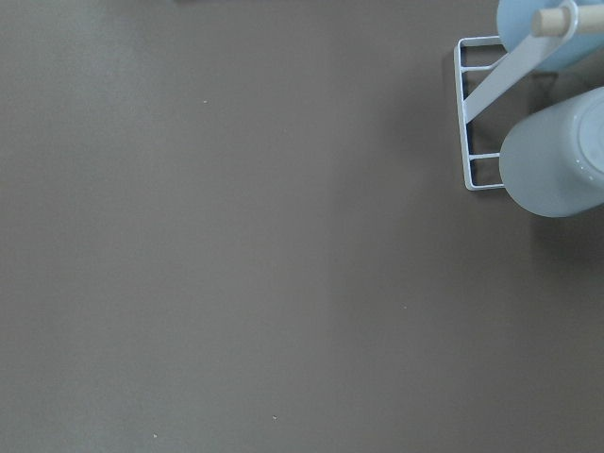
Find the distance between the surface at (448, 431) and the surface at (536, 87). (Unit: inches)
12.2 inches.
Find the distance between the surface at (88, 92) and the surface at (19, 152). (Unit: inches)
3.4 inches.
Find the distance between the surface at (116, 320) and the surface at (39, 365). (Unit: inches)
3.3 inches.
Along the viewing direction, how far away is the surface at (116, 320), in inches?
15.6 inches.
the depth at the surface at (88, 92), in inches?
16.1 inches.
